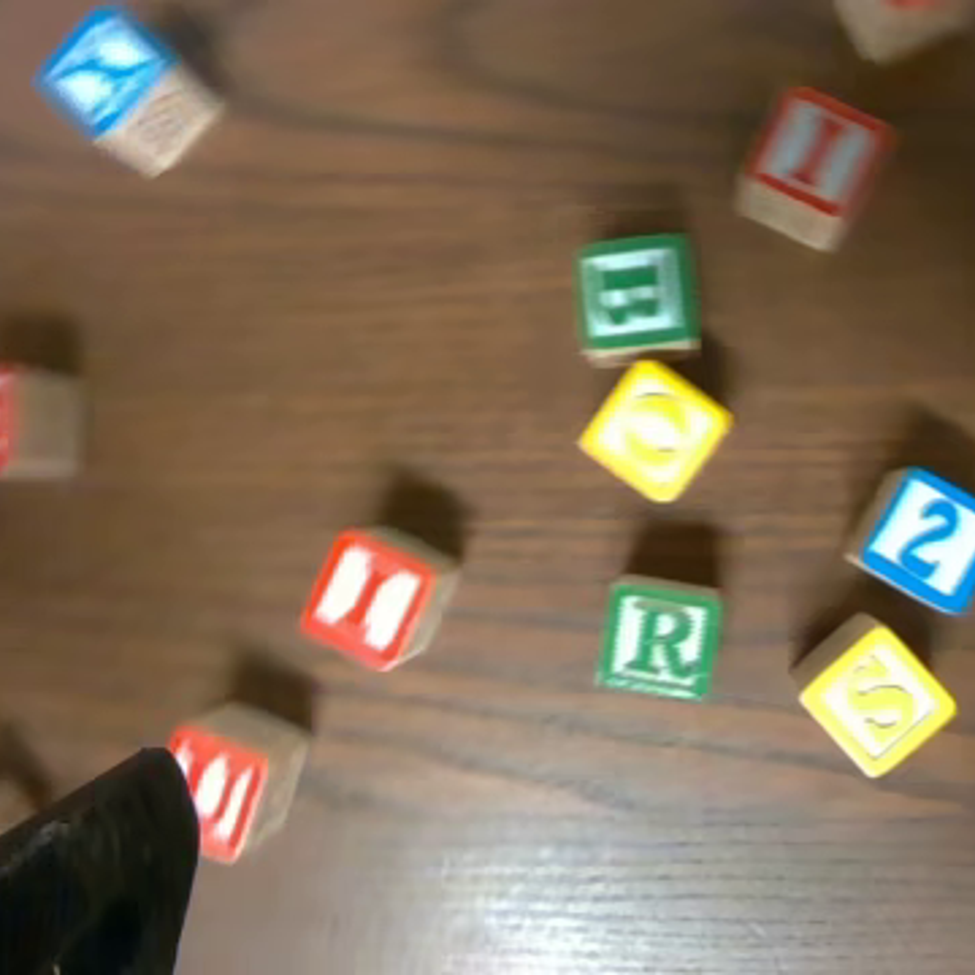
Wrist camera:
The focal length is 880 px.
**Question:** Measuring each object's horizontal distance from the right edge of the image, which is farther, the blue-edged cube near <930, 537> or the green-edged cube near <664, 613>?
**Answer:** The green-edged cube

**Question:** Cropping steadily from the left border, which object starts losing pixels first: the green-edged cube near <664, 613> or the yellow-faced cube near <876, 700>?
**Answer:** The green-edged cube

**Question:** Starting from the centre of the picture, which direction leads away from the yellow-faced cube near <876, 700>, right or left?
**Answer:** Left

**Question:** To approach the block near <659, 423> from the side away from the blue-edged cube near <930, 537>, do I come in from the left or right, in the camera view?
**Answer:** Left

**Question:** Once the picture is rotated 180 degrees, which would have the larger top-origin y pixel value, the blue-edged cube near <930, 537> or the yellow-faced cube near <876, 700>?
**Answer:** The blue-edged cube

